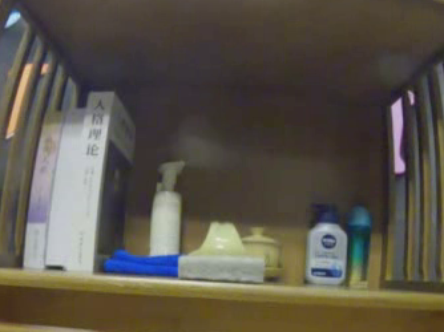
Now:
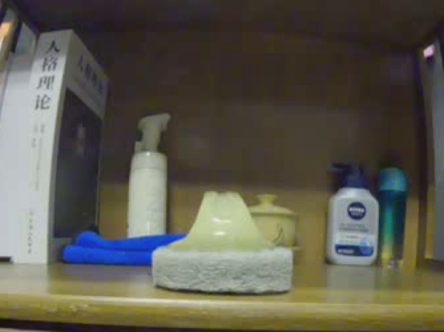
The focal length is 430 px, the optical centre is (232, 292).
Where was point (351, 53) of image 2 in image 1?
[334, 109]
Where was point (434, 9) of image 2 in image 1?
[395, 73]
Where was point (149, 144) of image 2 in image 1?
[167, 185]
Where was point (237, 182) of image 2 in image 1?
[234, 218]
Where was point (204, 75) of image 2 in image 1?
[207, 128]
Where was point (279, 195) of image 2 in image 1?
[267, 229]
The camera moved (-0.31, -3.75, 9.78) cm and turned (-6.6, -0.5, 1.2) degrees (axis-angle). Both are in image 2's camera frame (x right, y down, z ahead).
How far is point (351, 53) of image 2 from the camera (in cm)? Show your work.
In image 1: (334, 109)
Lens distortion: too large to triangulate
Depth by eye: about 53.0 cm
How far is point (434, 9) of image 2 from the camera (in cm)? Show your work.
In image 1: (395, 73)
Lens distortion: too large to triangulate
Depth by eye: about 35.3 cm
